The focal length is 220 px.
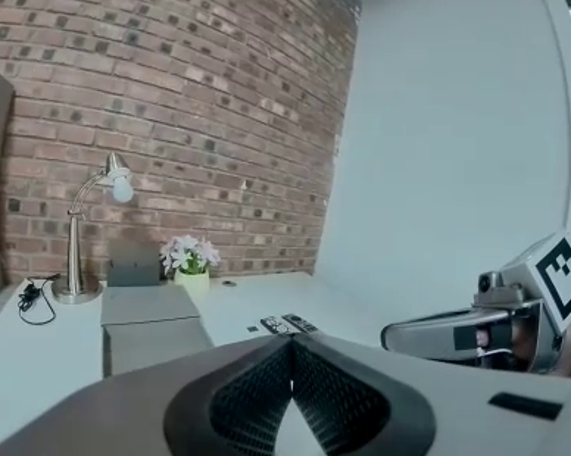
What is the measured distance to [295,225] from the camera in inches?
44.32

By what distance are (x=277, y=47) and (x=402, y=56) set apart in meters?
0.663

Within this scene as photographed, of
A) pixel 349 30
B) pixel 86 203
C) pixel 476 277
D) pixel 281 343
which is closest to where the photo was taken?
pixel 281 343

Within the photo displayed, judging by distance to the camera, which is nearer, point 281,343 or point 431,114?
point 281,343

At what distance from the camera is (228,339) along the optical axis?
1.750 feet

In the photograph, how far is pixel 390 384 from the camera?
0.195 feet

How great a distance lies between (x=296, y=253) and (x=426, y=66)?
1161 millimetres

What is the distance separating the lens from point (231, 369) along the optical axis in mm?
72

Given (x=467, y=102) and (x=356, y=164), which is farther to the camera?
(x=356, y=164)

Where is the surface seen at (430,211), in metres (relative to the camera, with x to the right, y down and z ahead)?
(0.606, -0.072, 0.830)

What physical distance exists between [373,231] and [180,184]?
86.8cm

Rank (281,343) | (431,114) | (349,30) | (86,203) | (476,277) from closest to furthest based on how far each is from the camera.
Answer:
(281,343) → (86,203) → (476,277) → (431,114) → (349,30)

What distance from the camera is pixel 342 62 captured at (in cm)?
109.4

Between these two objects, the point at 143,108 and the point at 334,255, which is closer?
the point at 143,108

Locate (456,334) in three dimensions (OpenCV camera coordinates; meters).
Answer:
(0.126, 0.079, 0.130)

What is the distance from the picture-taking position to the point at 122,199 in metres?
0.477

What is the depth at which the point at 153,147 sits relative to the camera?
0.662 metres

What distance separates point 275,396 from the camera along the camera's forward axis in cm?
8.9

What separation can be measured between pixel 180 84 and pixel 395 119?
3.141 ft

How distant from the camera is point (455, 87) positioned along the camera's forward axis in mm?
731

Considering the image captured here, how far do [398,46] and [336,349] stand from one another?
1467 mm

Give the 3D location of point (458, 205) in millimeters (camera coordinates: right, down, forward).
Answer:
(681, -91, 742)

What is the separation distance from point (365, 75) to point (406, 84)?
0.282 metres
